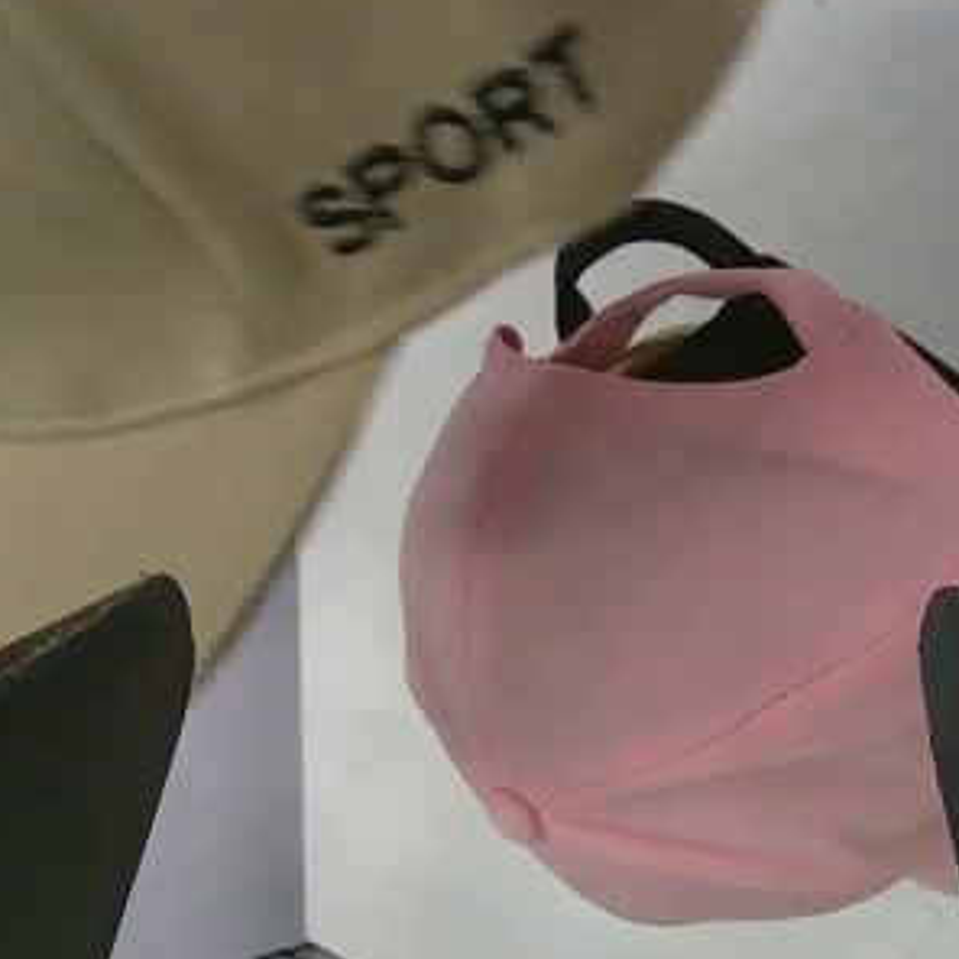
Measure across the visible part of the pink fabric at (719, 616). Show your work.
True size ~ 15.8 cm
Edges: (573, 887), (880, 320)
Size in pixels = sqrt((880 - 573)**2 + (887 - 320)**2) = 645 px
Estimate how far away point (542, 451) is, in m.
0.295
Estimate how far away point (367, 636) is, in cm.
85.4
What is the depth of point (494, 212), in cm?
16.2
